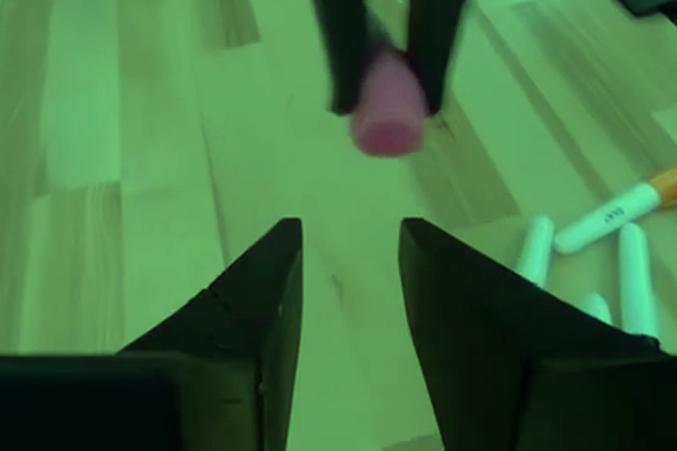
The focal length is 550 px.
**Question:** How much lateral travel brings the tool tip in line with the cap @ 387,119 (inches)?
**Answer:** 0.2 in right.

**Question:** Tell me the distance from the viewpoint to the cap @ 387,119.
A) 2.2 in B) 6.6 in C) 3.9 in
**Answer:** C

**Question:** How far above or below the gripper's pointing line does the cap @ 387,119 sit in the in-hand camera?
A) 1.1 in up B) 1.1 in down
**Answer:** A

